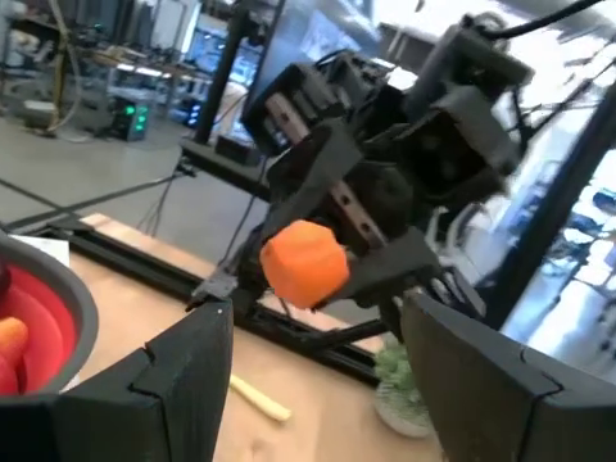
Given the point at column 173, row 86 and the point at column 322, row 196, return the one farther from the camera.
The point at column 173, row 86
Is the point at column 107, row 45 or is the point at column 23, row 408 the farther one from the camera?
The point at column 107, row 45
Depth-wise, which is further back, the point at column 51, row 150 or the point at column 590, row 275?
The point at column 590, row 275
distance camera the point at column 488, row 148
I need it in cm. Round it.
~22 centimeters
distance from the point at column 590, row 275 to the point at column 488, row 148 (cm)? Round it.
~535 centimeters
